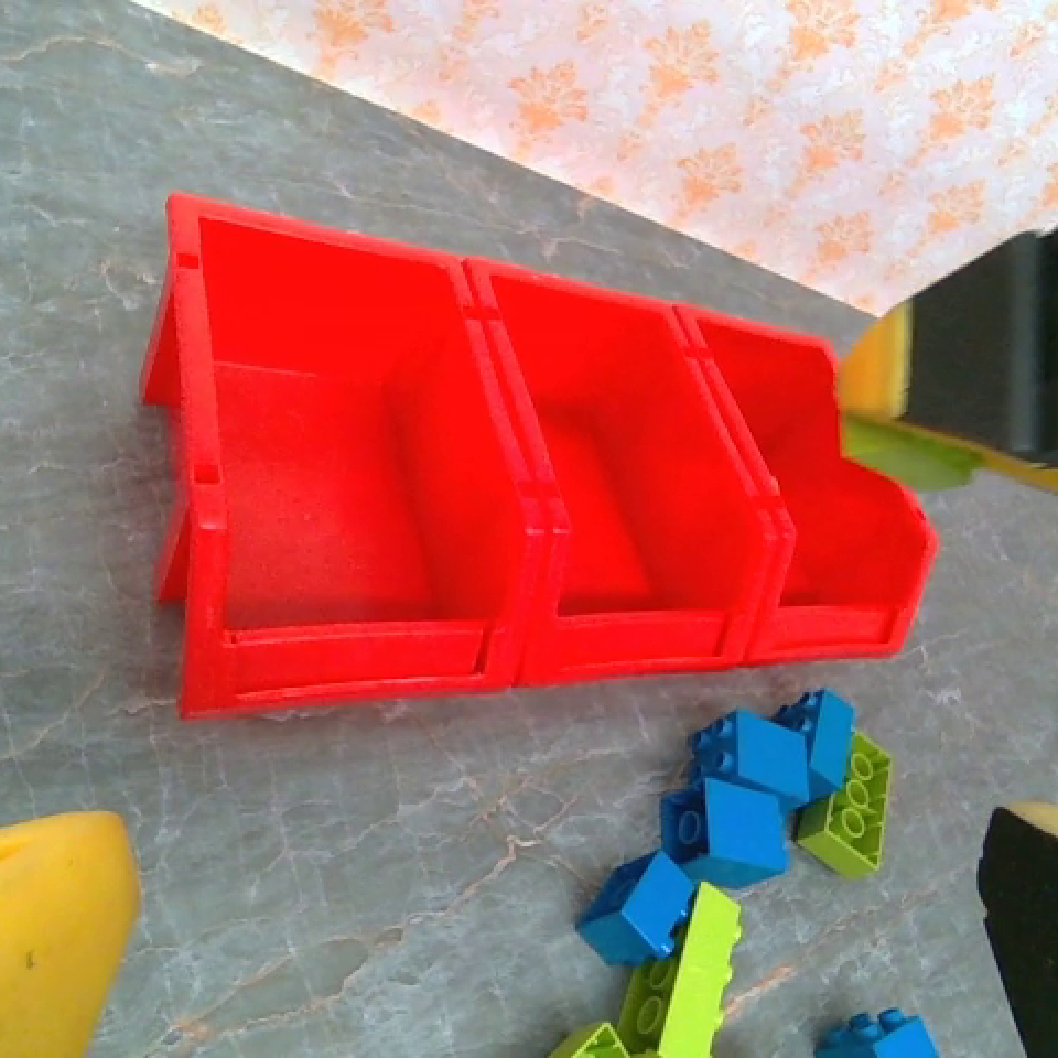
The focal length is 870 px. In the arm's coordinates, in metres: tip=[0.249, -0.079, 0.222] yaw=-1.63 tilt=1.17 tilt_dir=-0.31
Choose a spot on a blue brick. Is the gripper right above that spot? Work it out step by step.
Blue brick: pixel (750, 750)
Spot straight below the gripper: (169, 1054)
Offset right in the picture: about 0.202 m
Offset up in the picture: about 0.121 m
Picture right, in the arm's axes = (cos(yaw), sin(yaw)) = (cos(-1.63), sin(-1.63)) = (-0.059, -0.998)
Picture up, in the arm's axes = (-sin(yaw), cos(yaw)) = (0.998, -0.059)
Move = offset right * picture right + offset up * picture up = 0.202 * (-0.059, -0.998) + 0.121 * (0.998, -0.059) = (0.109, -0.209) m
New position = tip + move = (0.249, -0.079) + (0.109, -0.209) = (0.358, -0.288) m
Distance to move = sqrt(0.109^2 + (-0.209)^2) = 0.236 m
Lined up (within 0.02 m)? 0.236 >= 0.02, so no
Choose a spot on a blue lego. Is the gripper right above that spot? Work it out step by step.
Blue lego: pixel (635, 913)
Spot straight below the gripper: (169, 1054)
Offset right in the picture: about 0.140 m
Offset up in the picture: about 0.048 m
Picture right, in the arm's axes = (cos(yaw), sin(yaw)) = (cos(-1.63), sin(-1.63)) = (-0.059, -0.998)
Picture up, in the arm's axes = (-sin(yaw), cos(yaw)) = (0.998, -0.059)
Move = offset right * picture right + offset up * picture up = 0.140 * (-0.059, -0.998) + 0.048 * (0.998, -0.059) = (0.040, -0.143) m
New position = tip + move = (0.249, -0.079) + (0.040, -0.143) = (0.289, -0.222) m
Distance to move = sqrt(0.040^2 + (-0.143)^2) = 0.148 m
Lined up (within 0.02 m)? 0.148 >= 0.02, so no
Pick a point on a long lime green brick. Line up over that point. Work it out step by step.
Long lime green brick: pixel (843, 827)
Spot straight below the gripper: (169, 1054)
Offset right in the picture: about 0.258 m
Offset up in the picture: about 0.099 m
Picture right, in the arm's axes = (cos(yaw), sin(yaw)) = (cos(-1.63), sin(-1.63)) = (-0.059, -0.998)
Picture up, in the arm's axes = (-sin(yaw), cos(yaw)) = (0.998, -0.059)
Move = offset right * picture right + offset up * picture up = 0.258 * (-0.059, -0.998) + 0.099 * (0.998, -0.059) = (0.084, -0.263) m
New position = tip + move = (0.249, -0.079) + (0.084, -0.263) = (0.333, -0.342) m
Distance to move = sqrt(0.084^2 + (-0.263)^2) = 0.276 m
Lined up to begin with (within 0.02 m)? 0.276 >= 0.02, so no
